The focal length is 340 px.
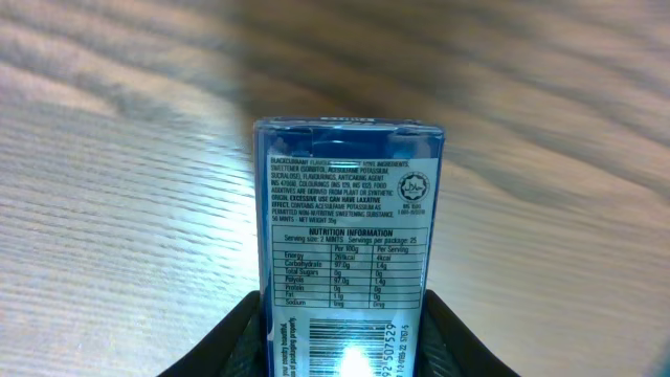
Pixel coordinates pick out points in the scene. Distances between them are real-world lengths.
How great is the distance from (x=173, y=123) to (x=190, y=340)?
0.095 meters

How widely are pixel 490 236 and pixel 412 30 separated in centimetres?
8.1

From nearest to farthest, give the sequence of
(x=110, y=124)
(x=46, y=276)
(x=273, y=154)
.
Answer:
(x=273, y=154)
(x=110, y=124)
(x=46, y=276)

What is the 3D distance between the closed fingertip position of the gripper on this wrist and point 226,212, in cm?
5.5

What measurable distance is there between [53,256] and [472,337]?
0.148 metres

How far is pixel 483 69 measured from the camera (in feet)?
0.354

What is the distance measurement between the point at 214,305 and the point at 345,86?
102 mm

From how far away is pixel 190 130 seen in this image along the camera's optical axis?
11.2cm

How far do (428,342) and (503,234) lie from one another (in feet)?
0.243

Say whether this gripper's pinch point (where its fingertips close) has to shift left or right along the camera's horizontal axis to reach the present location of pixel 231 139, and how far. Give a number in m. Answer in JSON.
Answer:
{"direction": "left", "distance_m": 0.034}

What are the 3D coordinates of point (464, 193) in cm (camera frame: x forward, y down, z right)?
(12.4, 0.2, 4.6)

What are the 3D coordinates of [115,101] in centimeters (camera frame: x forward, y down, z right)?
(10.7, -2.8, -7.1)

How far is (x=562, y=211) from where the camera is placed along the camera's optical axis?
129 millimetres

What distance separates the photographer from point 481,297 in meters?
0.143

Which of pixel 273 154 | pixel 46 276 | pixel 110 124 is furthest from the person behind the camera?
pixel 46 276

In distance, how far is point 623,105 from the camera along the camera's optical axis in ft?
0.373

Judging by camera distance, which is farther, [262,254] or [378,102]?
[378,102]

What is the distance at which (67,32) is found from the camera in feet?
0.327

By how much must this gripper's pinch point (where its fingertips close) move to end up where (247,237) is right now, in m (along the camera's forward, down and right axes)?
(0.033, -0.016, -0.033)

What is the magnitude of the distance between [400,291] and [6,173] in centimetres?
13.6

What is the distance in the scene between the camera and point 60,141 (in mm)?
112

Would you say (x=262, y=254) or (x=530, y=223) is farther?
(x=530, y=223)

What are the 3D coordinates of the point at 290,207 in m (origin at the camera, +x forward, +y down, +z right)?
(0.070, 0.004, -0.010)

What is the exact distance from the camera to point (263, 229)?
7.3cm

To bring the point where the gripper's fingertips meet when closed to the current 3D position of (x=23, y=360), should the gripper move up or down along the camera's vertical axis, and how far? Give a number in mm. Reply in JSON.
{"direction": "down", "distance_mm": 41}

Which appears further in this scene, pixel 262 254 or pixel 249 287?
pixel 249 287

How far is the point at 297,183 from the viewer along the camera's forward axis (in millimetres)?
69
